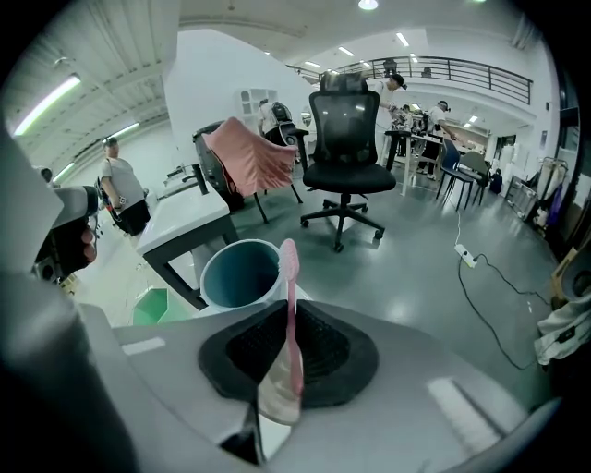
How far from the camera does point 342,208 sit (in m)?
1.029

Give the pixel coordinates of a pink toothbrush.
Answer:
[289, 305]

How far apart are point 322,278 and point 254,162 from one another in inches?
37.18

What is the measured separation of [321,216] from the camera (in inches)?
43.20

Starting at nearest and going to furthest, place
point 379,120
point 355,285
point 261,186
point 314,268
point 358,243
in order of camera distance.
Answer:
point 355,285 → point 314,268 → point 358,243 → point 261,186 → point 379,120

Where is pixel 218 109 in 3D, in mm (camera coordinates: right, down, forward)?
(-1442, -2378, 2009)

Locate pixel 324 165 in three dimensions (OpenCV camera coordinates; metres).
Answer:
(0.223, -0.459, 0.911)

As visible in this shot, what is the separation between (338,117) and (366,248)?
3.194ft

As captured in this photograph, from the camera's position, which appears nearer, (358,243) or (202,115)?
(358,243)

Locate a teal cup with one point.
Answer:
(241, 275)

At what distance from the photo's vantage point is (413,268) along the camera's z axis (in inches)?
28.21

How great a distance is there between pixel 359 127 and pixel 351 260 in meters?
0.946

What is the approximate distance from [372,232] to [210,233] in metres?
1.098

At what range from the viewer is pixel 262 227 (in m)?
1.231

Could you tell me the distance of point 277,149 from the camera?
3.403 ft

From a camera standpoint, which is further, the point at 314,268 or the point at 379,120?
the point at 379,120

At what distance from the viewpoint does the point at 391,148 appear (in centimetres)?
66.9

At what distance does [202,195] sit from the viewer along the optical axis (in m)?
0.706

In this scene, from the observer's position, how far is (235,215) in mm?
1466
